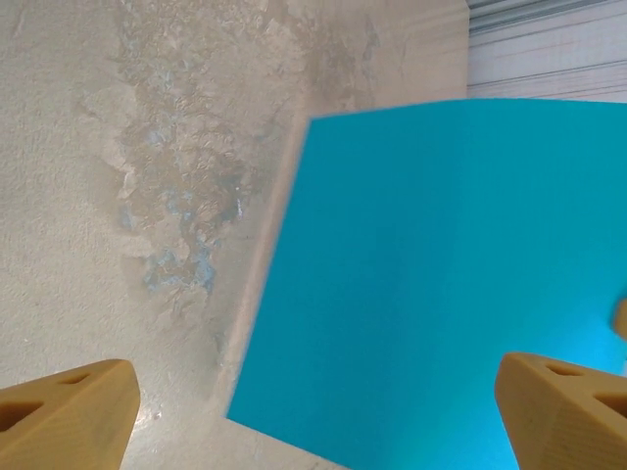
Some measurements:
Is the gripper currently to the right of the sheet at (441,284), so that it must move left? no
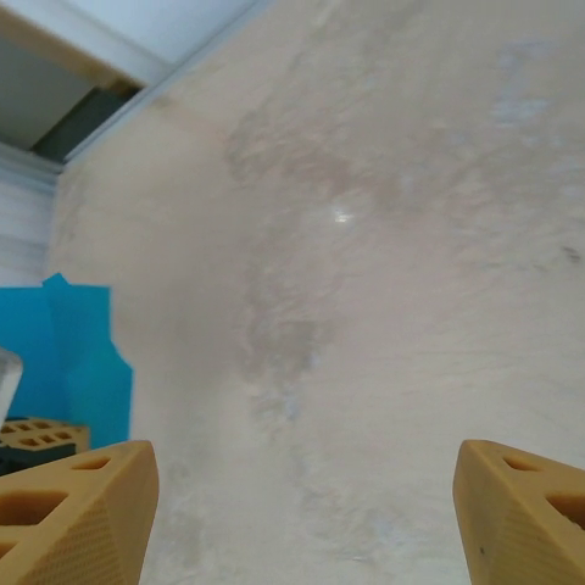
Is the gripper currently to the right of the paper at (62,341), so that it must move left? yes
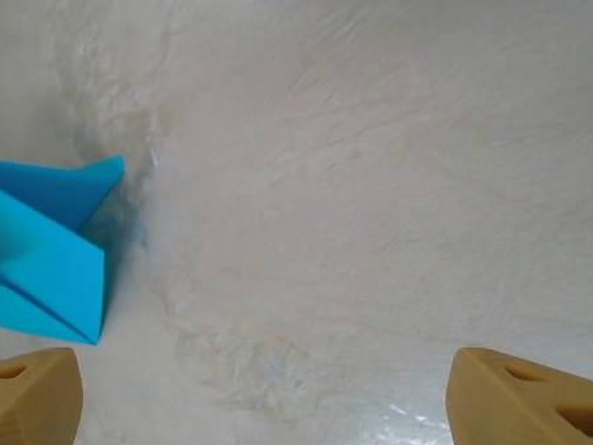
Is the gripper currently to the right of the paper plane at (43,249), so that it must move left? yes
